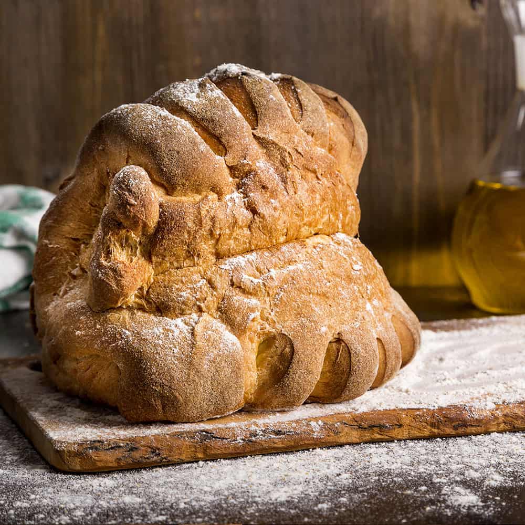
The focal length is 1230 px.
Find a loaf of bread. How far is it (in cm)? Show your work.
Position in the image: (216, 255)
Edge pixels: (37, 329), (355, 200)
Size in the image = sqrt((355 - 37)**2 + (329 - 200)**2) = 343 px
Real size ~ 24.0 cm
Depth = focal length * real size / size in the image = 1230 * 24.0 / 343 = 86.1 cm
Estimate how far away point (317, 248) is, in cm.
89.7
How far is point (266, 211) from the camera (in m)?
0.868
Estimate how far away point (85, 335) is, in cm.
85.4
